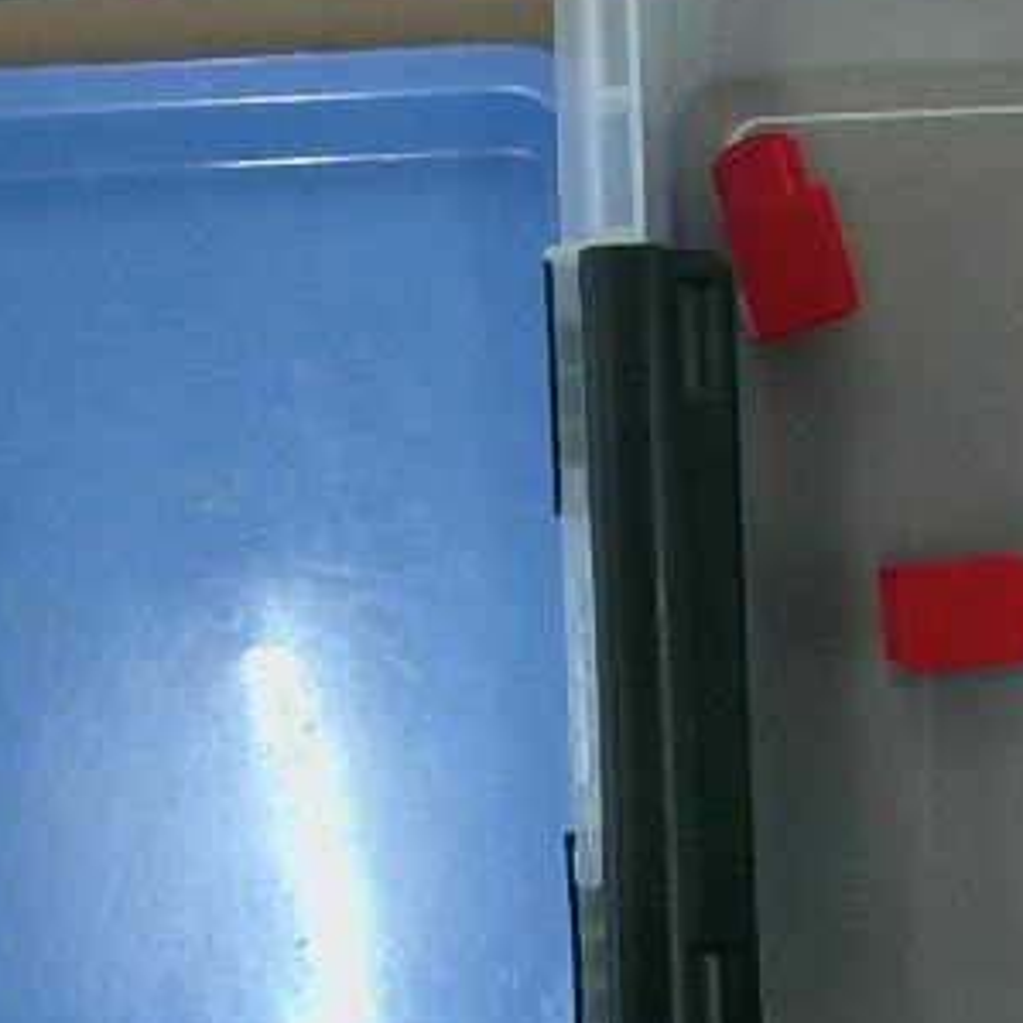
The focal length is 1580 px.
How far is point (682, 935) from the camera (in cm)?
32.7
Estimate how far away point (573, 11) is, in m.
0.328
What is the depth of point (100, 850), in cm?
50.2
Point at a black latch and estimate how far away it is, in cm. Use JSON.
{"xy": [679, 963], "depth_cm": 32.6}
